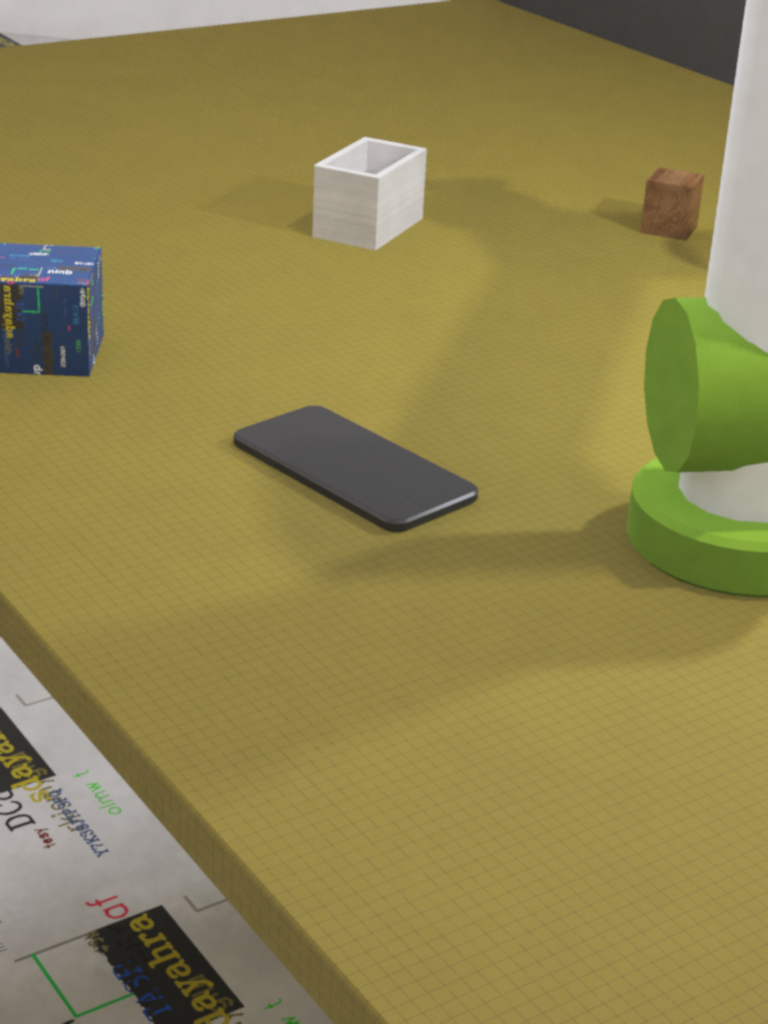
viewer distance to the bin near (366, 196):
1.45 meters
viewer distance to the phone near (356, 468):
1.11 meters
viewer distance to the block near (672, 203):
1.52 meters
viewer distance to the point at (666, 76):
1.99 meters
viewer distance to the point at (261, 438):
1.14 meters
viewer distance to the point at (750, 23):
0.91 meters
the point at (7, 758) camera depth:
1.86 meters
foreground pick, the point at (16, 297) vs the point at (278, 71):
The point at (16, 297)
